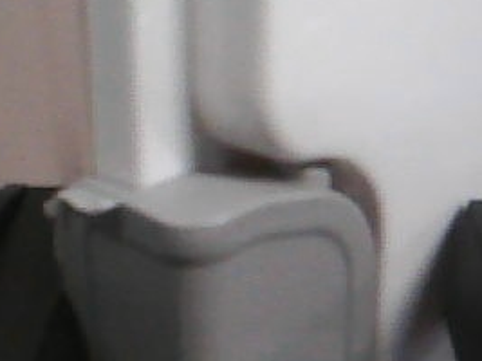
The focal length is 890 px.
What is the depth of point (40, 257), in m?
0.094
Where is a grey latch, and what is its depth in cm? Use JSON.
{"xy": [217, 338], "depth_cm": 8.5}
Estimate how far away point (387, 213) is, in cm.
10.4
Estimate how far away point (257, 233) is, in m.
0.085
